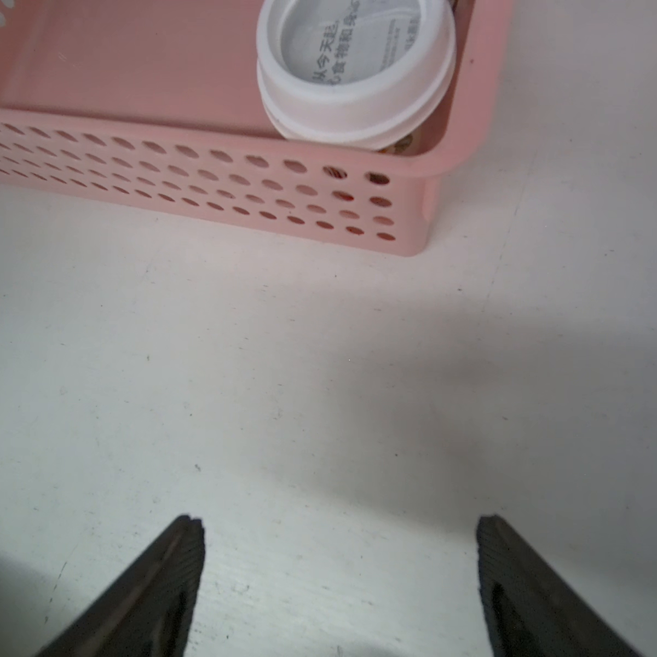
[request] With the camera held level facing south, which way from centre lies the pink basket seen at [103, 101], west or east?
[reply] east
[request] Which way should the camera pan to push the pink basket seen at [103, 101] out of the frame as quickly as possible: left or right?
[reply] right
